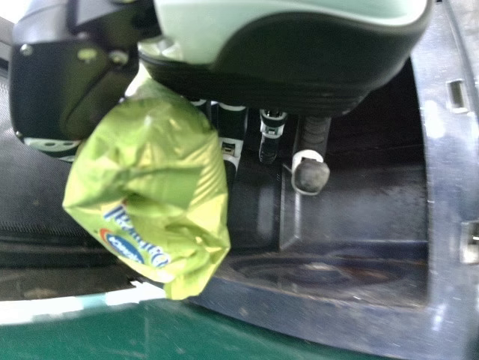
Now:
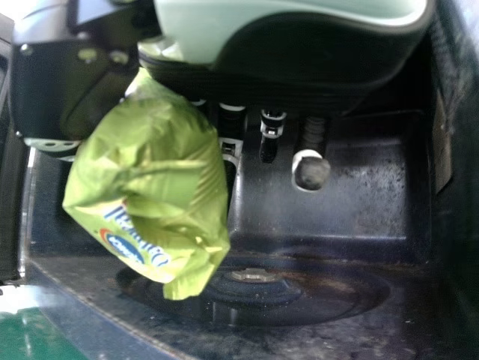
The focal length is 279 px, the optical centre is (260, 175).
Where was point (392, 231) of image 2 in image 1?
[417, 236]
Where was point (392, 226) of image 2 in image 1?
[417, 232]
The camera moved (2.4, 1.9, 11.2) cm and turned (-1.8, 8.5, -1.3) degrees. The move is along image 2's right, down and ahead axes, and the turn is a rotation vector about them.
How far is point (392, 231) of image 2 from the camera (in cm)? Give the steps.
Same point in image 1: (417, 236)
Lens distortion: too large to triangulate
Depth by eye ~ 28.9 cm
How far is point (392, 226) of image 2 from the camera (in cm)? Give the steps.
Same point in image 1: (417, 232)
Lens distortion: too large to triangulate
Depth by eye ~ 29.1 cm
